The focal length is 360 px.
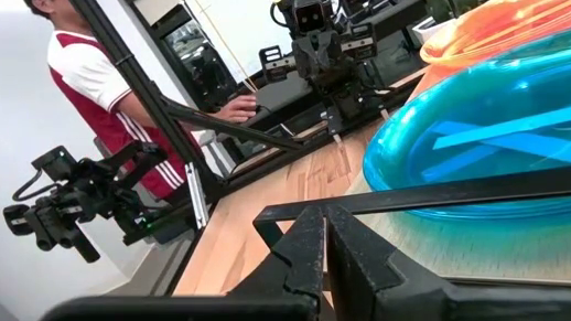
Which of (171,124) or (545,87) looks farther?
(171,124)

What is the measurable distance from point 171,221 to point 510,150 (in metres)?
0.835

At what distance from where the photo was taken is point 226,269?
1.732ft

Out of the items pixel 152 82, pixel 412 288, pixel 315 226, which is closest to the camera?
pixel 412 288

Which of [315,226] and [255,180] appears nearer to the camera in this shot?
[315,226]

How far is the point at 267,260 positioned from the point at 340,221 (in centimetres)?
2.8

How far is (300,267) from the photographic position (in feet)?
0.217

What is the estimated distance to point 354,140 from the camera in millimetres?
701

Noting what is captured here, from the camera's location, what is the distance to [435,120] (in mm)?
210

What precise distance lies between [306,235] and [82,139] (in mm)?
3172

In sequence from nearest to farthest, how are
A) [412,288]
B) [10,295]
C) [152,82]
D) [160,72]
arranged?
1. [412,288]
2. [152,82]
3. [10,295]
4. [160,72]

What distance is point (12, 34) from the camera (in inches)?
103.97

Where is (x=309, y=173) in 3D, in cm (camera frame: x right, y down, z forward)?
(4.6, 2.5, 68.2)

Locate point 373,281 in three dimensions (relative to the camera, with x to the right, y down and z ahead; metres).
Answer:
(0.015, 0.021, 0.062)

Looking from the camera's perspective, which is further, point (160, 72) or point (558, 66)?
point (160, 72)

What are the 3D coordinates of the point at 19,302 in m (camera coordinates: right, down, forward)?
(-2.149, 1.147, 2.874)

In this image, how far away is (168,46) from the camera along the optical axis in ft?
12.564

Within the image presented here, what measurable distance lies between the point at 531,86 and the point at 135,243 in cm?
92.1

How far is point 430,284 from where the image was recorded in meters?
0.061

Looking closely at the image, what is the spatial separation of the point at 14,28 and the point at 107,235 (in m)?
1.739

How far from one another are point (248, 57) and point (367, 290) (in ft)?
12.212

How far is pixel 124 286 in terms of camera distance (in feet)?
9.798

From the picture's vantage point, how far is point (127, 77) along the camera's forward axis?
0.749m
